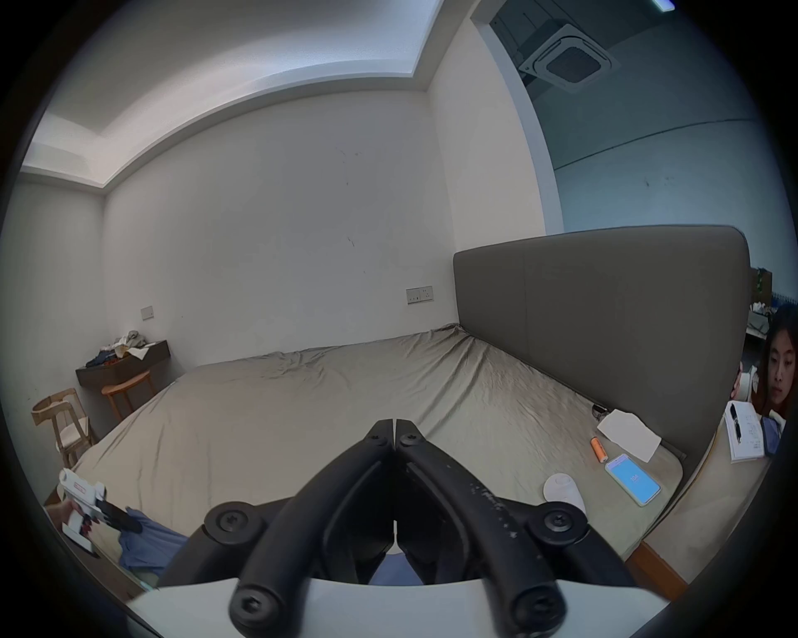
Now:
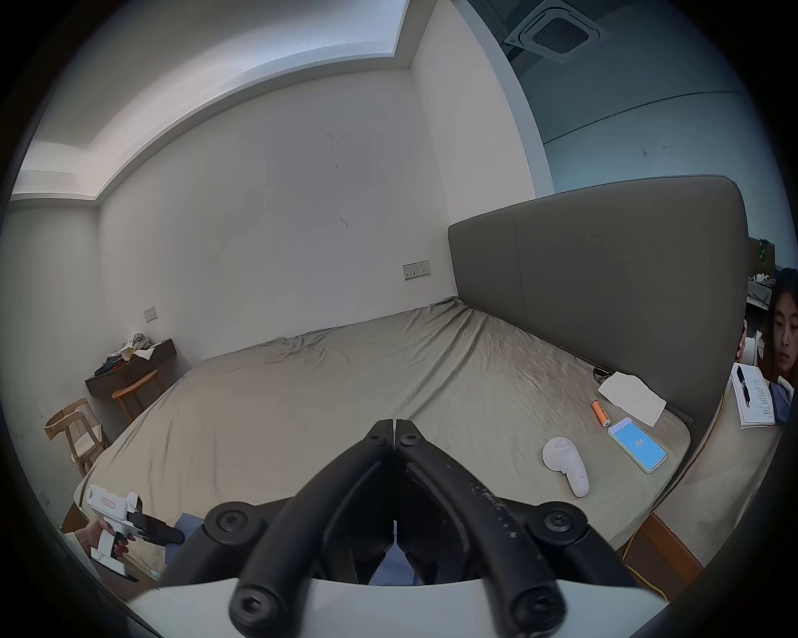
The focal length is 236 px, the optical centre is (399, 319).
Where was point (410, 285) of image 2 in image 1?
[413, 309]
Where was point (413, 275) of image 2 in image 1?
[416, 300]
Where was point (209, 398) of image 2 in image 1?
[203, 408]
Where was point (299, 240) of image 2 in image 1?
[304, 256]
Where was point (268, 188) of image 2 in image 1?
[278, 200]
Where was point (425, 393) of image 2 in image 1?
[428, 424]
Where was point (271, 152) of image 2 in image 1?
[283, 163]
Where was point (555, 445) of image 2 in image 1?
[555, 481]
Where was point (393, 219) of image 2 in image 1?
[400, 243]
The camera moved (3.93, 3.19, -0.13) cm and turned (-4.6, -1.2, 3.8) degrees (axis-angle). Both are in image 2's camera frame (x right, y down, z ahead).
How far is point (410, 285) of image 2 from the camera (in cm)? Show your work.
In image 1: (413, 309)
Lens distortion: small
Corrected for the turn = (413, 309) rotated by (4.6, 1.2, -3.8) degrees = (417, 289)
Shift in x = 417 - 410 = 7 px, too small to triangulate
Depth ~ 155.6 cm
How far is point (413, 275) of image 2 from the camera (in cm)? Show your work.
In image 1: (416, 300)
Lens distortion: small
Corrected for the turn = (416, 300) rotated by (4.6, 1.2, -3.8) degrees = (419, 279)
Shift in x = 419 - 413 = 6 px, too small to triangulate
Depth ~ 154.3 cm
